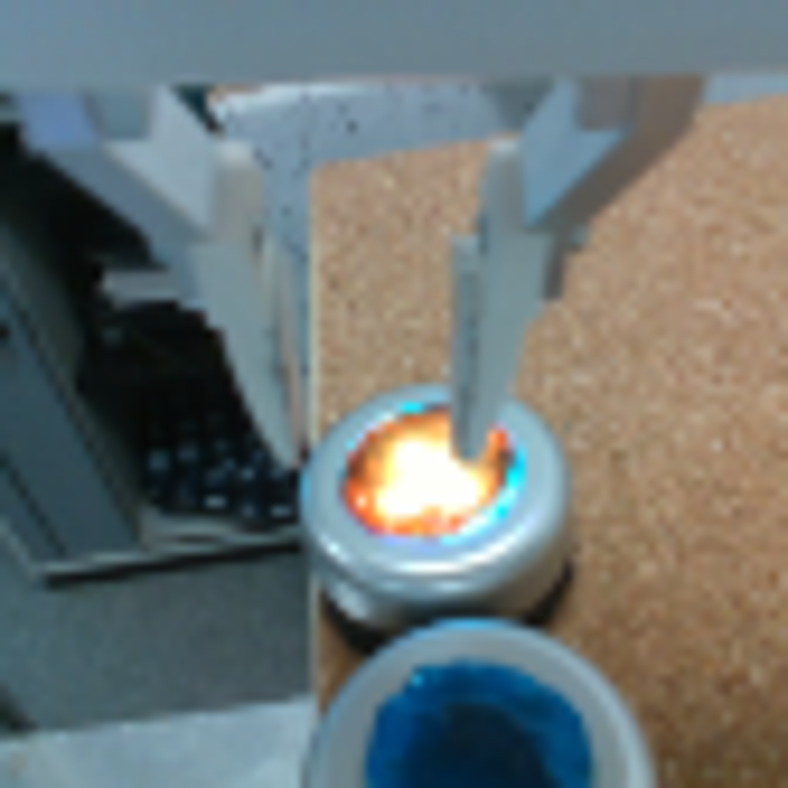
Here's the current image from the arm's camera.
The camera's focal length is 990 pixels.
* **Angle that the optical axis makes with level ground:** 44 deg
